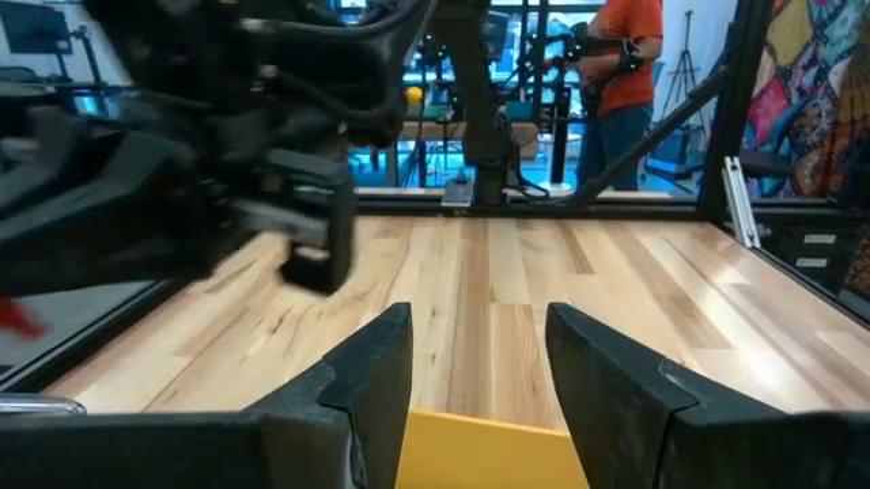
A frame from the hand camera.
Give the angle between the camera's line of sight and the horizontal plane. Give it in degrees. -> 22
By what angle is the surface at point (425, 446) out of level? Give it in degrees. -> 82
